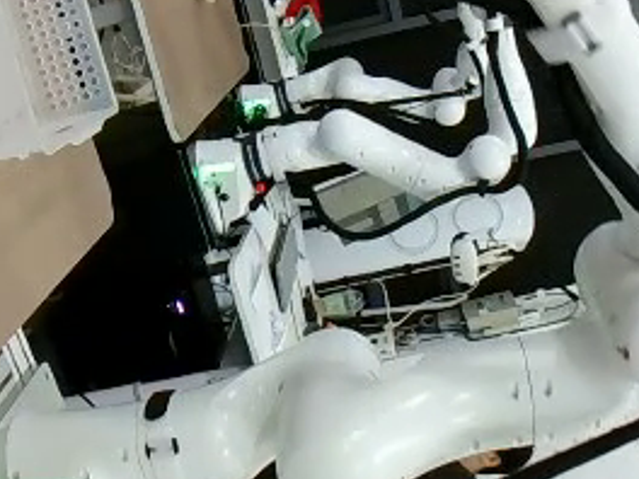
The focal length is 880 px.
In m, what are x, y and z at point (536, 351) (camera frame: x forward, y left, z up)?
(0.775, -0.197, -0.101)

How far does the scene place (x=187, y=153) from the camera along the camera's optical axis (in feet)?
6.246

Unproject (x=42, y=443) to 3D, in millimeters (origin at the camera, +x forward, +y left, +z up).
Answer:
(837, 281, -201)

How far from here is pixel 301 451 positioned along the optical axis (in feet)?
2.448

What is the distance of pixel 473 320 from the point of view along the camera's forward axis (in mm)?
4913

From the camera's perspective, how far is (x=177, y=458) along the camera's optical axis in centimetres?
83.2

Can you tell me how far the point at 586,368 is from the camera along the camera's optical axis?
74.4 centimetres

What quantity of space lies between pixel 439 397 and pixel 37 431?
15.99 inches

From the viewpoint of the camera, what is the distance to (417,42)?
475.9cm

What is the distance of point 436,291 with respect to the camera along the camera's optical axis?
4888mm

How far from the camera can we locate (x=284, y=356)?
0.866 metres

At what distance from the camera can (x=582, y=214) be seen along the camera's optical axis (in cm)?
495.9

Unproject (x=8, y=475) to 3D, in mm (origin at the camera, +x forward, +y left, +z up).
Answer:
(823, 316, -232)
